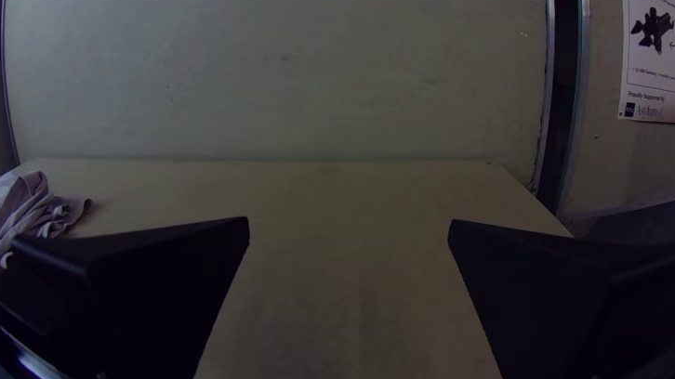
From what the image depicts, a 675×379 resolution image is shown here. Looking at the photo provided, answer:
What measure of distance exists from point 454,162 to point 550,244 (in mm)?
510

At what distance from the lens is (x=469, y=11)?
0.46 meters

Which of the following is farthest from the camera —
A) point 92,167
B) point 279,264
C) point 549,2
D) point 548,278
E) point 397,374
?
point 92,167

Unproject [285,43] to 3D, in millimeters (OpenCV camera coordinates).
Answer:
(-91, -249, 504)

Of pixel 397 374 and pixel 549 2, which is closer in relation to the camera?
pixel 397 374

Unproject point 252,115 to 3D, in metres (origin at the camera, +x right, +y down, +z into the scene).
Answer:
(-0.157, -0.133, 0.562)

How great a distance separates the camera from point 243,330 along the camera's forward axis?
9.07 inches

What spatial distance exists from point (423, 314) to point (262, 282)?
0.14 metres

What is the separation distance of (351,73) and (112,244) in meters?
0.51

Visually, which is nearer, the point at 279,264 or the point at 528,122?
the point at 279,264

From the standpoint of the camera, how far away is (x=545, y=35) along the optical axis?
1.491 feet

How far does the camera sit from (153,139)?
0.60 meters

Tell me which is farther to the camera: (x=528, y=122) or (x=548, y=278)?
(x=528, y=122)

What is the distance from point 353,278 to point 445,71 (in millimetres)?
395

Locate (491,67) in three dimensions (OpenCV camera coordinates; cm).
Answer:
(27.5, -21.2, 49.2)

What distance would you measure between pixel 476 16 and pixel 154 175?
64.5 centimetres

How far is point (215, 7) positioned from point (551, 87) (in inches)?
25.70

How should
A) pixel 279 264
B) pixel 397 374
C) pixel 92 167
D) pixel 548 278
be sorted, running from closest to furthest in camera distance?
pixel 548 278 < pixel 397 374 < pixel 279 264 < pixel 92 167

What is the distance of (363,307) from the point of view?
254mm

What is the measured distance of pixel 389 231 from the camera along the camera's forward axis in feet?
1.17

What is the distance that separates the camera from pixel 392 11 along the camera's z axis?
18.45 inches

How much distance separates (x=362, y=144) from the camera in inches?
22.34

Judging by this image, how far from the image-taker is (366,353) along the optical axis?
0.692 feet
